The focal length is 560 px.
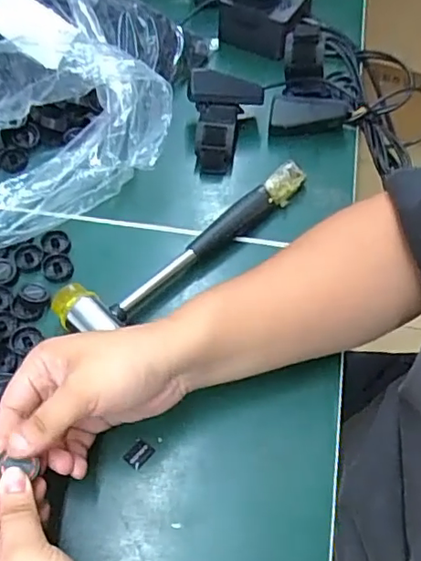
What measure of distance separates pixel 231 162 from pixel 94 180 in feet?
0.425

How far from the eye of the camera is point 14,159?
0.557m

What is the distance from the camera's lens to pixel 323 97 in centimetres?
54.7

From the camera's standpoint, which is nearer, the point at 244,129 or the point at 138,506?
the point at 138,506

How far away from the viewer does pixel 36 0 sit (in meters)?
0.545

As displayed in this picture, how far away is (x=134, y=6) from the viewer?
1.923 feet

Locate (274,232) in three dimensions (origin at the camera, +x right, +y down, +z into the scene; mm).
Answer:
(56, -41, 510)

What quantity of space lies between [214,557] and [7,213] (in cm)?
34.1

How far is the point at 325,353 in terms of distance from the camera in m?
0.418

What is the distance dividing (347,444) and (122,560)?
0.178 metres

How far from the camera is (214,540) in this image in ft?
1.197

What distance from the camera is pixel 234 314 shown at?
1.219ft

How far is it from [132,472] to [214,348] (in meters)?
0.112

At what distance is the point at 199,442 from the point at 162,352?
9.7cm

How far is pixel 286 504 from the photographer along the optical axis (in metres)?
0.381

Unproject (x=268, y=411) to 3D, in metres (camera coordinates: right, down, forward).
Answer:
(0.043, 0.099, 0.416)

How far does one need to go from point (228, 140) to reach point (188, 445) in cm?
28.2

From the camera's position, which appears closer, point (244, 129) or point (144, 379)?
point (144, 379)

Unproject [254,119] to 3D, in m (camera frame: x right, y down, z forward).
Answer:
(0.041, -0.152, 0.570)

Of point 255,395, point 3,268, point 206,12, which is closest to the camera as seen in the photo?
point 255,395

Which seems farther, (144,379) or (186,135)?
(186,135)

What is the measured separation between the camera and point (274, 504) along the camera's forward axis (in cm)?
38.1

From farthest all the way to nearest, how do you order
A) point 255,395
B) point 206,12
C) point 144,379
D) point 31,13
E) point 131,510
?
point 206,12 > point 31,13 > point 255,395 > point 131,510 > point 144,379
